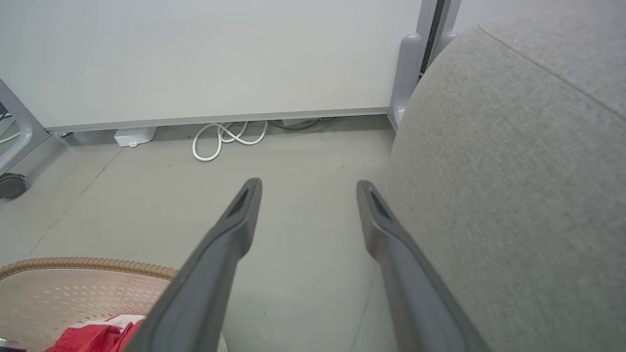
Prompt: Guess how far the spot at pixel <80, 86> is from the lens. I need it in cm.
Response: Roughly 53.2cm from the viewpoint.

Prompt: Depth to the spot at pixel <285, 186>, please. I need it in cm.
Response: Roughly 52.7cm from the viewpoint.

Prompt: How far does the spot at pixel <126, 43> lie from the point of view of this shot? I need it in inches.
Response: The depth is 18.5in.

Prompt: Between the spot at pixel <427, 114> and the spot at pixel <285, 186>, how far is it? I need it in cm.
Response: 35.9cm or so.

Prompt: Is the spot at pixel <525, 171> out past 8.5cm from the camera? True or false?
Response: True

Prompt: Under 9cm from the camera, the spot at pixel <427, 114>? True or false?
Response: False

